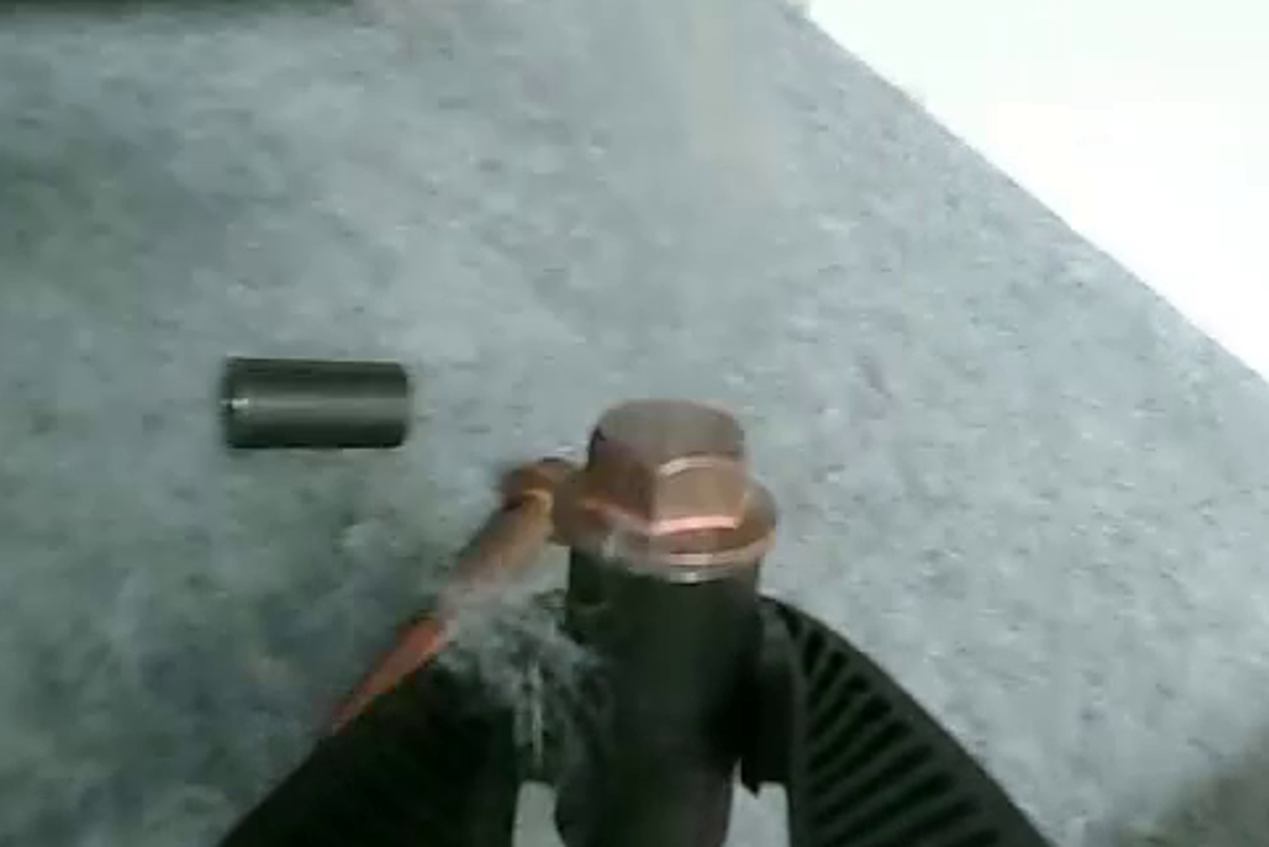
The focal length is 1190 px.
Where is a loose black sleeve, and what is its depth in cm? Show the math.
Position in the image: (317, 407)
Opposite edges: (220, 403), (412, 403)
Span in pixels = 412 - 220 = 192 px
Real span ≈ 3.5 cm
Depth = focal length × real span / span in pixels = 1190 × 3.5 / 192 = 21.7 cm
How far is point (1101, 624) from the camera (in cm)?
30.1
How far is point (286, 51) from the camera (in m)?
0.310
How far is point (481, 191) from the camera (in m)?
0.307
